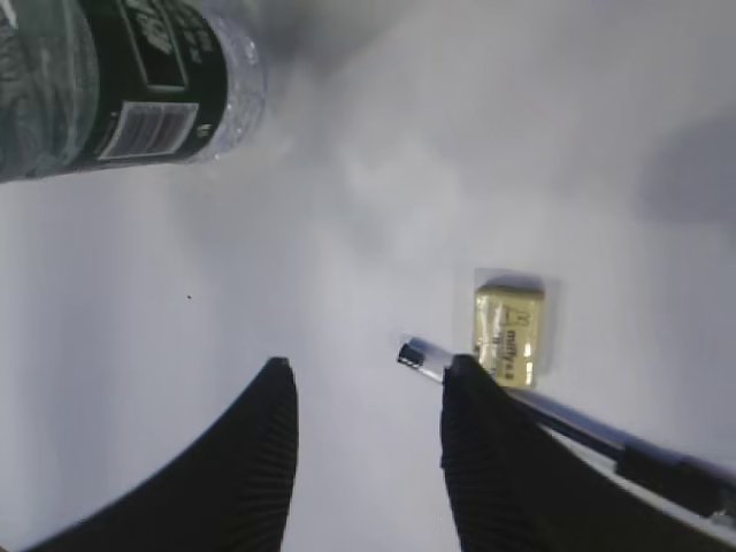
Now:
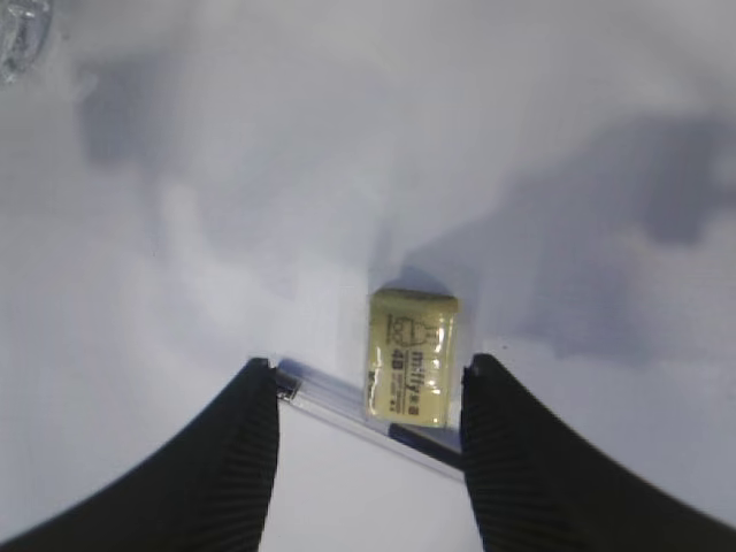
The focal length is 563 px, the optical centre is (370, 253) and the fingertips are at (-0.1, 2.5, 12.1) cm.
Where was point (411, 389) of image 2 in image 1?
[506, 359]
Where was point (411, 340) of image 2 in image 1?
[506, 322]
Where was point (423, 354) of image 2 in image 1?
[516, 332]
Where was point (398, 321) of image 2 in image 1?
[496, 307]
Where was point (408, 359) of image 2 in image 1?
[504, 336]
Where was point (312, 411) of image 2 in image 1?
[436, 377]
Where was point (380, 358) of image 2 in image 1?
[484, 335]
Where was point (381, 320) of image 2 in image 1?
[484, 307]
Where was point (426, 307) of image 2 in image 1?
[517, 298]
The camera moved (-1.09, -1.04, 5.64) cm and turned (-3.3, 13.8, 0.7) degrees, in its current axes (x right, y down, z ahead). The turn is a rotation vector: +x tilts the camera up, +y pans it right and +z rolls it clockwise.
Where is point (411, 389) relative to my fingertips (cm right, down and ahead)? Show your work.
In image 1: (506, 359)
Lens distortion: small
Without the rotation = (506, 359) rotated by (3.3, -13.8, -0.7) degrees = (368, 322)
Disparity in y = 322 - 389 = -67 px
Pixels from centre = 322 - 253 = 69 px
Depth = (focal length * move down - pixels from centre * move ahead) / disparity = (563 * (-1.04) - 69 * 5.64) / (-67) = (-585.52 - 389.16) / (-67) = -974.68 / (-67) = 14.5 cm
Right of the camera = (x - centre x) * depth / focal length = (411 - 370) * 14.5 / 563 = 1.1 cm
Down from the camera = (y - centre y) * depth / focal length = (389 - 253) * 14.5 / 563 = 3.5 cm
Offset = (right, down, depth) - fingertips = (1.1, 3.5, 14.5) - (-0.1, 2.5, 12.1) = (1.2, 1.0, 2.4) cm
Between the fingers? no
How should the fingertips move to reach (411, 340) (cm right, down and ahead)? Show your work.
In image 1: (506, 322)
Lens distortion: small
Without the rotation = (506, 322) rotated by (3.3, -13.8, -0.7) degrees = (368, 287)
Disparity in y = 287 - 340 = -53 px
Pixels from centre = 287 - 253 = 34 px
Depth = (focal length * move down - pixels from centre * move ahead) / disparity = (563 * (-1.04) - 34 * 5.64) / (-53) = (-585.52 - 191.76) / (-53) = -777.28 / (-53) = 14.7 cm
Right of the camera = (x - centre x) * depth / focal length = (411 - 370) * 14.7 / 563 = 1.1 cm
Down from the camera = (y - centre y) * depth / focal length = (340 - 253) * 14.7 / 563 = 2.3 cm
Offset = (right, down, depth) - fingertips = (1.1, 2.3, 14.7) - (-0.1, 2.5, 12.1) = (1.2, -0.2, 2.6) cm
Between the fingers? no
